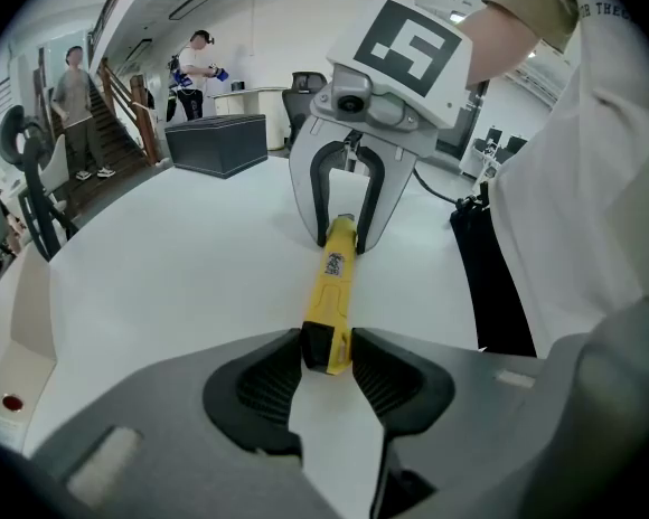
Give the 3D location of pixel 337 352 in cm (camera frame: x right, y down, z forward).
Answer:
(0.8, 6.2, 10.4)

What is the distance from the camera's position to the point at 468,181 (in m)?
3.005

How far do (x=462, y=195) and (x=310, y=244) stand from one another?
337.4cm

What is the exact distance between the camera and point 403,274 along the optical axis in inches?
6.15

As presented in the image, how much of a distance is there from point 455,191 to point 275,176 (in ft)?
10.682

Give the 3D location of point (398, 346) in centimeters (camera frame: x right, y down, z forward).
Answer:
(4.4, 5.2, 9.0)

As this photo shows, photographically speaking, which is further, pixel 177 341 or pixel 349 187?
pixel 349 187

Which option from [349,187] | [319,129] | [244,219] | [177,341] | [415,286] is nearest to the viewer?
[177,341]

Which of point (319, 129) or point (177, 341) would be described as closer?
point (177, 341)

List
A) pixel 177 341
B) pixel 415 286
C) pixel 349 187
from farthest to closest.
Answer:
1. pixel 349 187
2. pixel 415 286
3. pixel 177 341

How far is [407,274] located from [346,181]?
20.3 centimetres

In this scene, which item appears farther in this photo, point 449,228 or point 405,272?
point 449,228

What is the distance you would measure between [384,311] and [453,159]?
18.020 feet

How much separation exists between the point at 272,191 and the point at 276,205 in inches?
1.55

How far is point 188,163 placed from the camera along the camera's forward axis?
0.844 ft

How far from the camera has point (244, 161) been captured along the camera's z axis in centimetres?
26.8

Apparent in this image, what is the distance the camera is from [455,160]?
3.421m

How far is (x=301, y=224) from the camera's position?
194 millimetres

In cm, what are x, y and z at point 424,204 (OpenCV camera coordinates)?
(17.3, -9.3, 25.6)

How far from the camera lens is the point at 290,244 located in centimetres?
17.1

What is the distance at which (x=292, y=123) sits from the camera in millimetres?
1343

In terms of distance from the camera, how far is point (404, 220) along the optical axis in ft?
0.708

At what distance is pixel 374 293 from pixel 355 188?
0.647 ft
